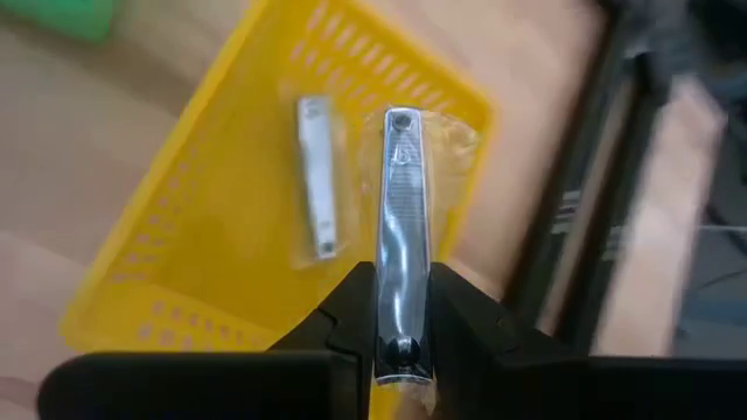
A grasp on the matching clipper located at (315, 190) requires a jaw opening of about 15 mm.
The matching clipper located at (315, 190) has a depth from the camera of 192 mm.
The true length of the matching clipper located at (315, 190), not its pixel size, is 85 mm.
